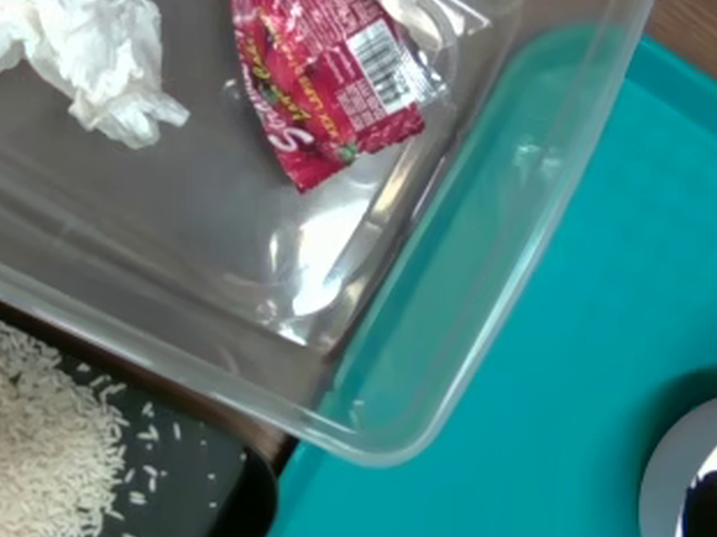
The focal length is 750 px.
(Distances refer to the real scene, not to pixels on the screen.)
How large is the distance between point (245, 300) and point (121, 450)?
0.079 m

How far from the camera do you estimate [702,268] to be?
1.155 feet

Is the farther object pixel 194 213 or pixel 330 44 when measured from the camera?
pixel 194 213

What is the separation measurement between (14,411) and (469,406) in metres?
0.191

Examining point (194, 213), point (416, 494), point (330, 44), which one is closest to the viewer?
point (330, 44)

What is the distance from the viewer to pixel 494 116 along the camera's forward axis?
31.2 centimetres

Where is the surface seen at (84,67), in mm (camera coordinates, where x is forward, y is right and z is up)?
(245, -92, 67)

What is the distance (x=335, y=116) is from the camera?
284 millimetres

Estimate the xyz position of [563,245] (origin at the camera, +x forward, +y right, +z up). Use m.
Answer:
(0.338, 0.091, 0.011)

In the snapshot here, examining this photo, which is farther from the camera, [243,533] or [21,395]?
[243,533]

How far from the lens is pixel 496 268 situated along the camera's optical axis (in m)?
0.226

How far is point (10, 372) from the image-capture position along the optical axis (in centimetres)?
29.5

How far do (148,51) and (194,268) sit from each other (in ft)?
0.304

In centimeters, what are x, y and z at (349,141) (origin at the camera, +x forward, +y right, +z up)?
(28.7, -0.4, 4.9)

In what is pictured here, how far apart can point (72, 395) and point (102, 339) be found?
11.4cm

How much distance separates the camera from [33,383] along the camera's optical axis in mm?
297

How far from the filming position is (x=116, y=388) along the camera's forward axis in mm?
303

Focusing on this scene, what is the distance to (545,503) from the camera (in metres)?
0.347

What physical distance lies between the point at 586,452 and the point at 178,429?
0.184 meters

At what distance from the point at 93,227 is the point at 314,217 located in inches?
3.54

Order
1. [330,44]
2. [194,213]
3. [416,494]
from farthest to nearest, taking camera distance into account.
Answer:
1. [416,494]
2. [194,213]
3. [330,44]

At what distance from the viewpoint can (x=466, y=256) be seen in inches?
10.58
